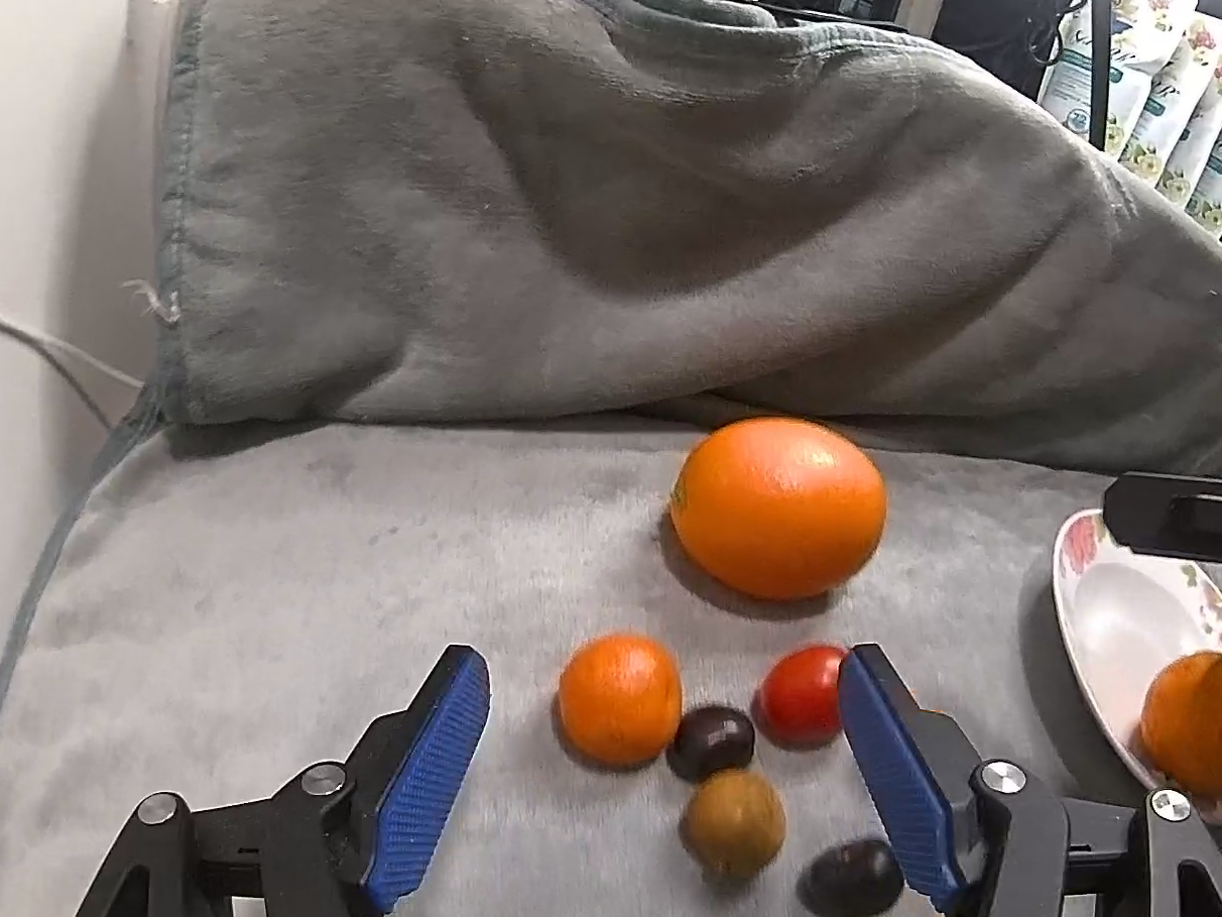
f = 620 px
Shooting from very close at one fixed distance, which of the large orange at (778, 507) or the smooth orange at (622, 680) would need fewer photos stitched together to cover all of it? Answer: the smooth orange
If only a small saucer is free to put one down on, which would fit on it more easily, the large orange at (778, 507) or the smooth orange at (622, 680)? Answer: the smooth orange
